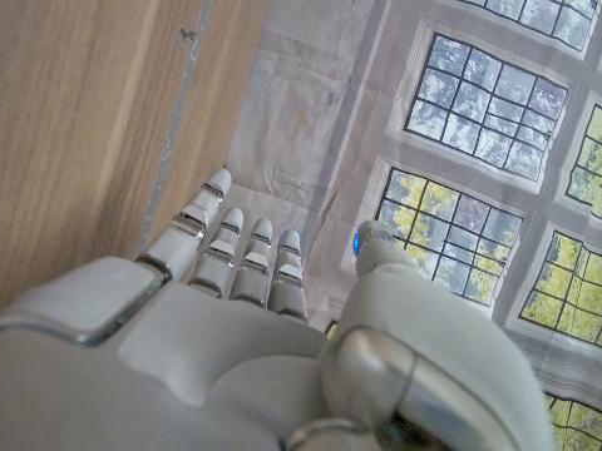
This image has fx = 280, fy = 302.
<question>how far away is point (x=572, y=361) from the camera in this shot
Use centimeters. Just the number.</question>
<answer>64.3</answer>
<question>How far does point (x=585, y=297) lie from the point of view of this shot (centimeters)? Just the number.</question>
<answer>65.8</answer>
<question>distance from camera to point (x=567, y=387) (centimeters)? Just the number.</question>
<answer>64.4</answer>
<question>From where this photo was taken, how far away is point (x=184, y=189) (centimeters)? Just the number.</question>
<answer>32.9</answer>
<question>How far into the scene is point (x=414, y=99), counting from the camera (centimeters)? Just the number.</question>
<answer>54.4</answer>
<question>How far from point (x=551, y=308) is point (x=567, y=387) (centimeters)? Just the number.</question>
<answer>17.8</answer>
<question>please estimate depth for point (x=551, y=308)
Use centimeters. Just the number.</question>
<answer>60.6</answer>
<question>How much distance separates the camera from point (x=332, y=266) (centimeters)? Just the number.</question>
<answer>52.9</answer>
